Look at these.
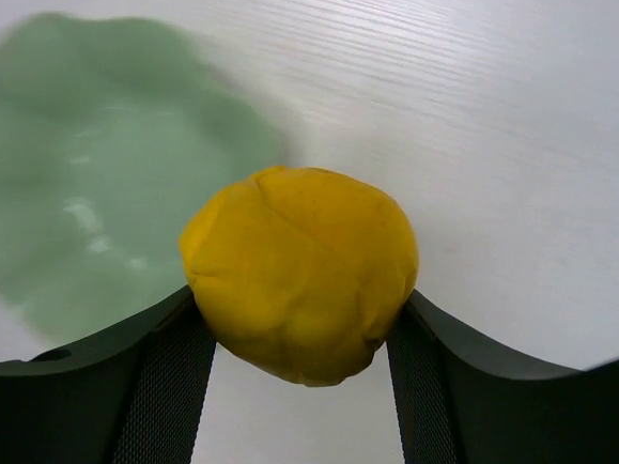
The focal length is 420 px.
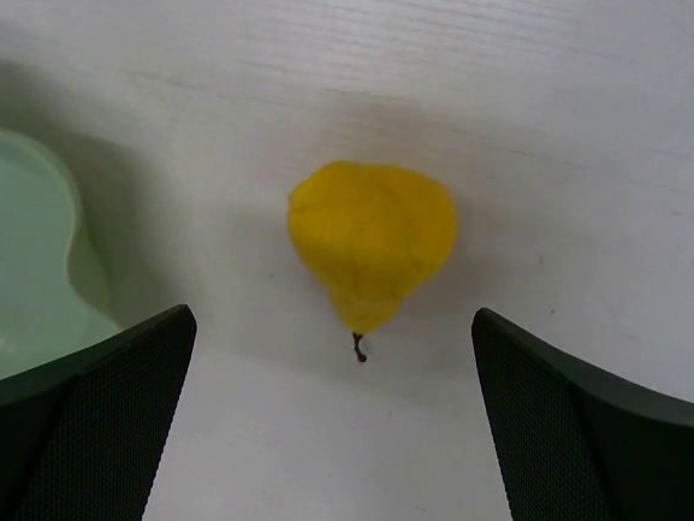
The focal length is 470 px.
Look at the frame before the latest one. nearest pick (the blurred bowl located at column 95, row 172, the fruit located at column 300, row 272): fruit
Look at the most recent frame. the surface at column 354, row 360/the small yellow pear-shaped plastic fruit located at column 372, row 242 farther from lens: surface at column 354, row 360
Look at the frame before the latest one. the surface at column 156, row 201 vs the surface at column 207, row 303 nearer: surface at column 207, row 303
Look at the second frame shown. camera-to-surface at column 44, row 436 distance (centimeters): 8
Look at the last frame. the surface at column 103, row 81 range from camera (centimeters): 22
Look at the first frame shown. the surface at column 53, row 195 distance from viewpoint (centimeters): 30
